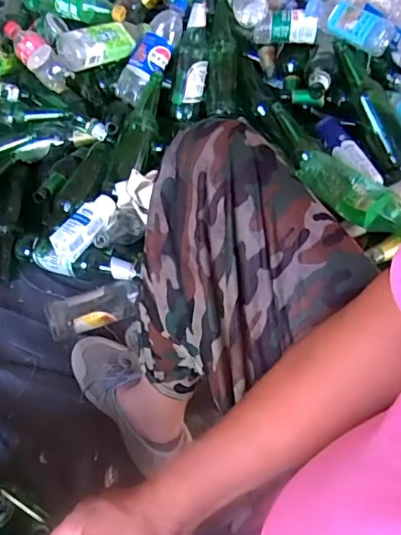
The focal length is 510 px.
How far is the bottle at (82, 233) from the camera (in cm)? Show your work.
Opposite edges: (112, 197), (56, 255)
Real span ≈ 14.6 cm
Span in pixels = √((112 − 56)² + (255 − 197)²) = 81 px
Distance from the camera = focal length × real span ÷ span in pixels = 510 × 14.6 ÷ 81 = 91.9 cm
